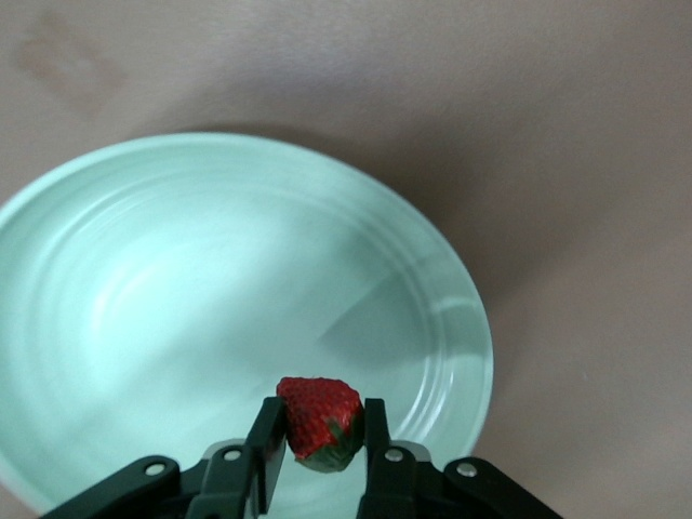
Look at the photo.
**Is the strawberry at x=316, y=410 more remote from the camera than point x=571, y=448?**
No

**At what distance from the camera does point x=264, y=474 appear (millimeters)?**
About 126 mm

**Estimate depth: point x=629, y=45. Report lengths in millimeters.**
About 144 mm

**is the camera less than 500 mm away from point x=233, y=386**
Yes

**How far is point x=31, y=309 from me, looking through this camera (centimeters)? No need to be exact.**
About 16 cm

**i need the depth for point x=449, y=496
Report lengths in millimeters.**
About 106 mm

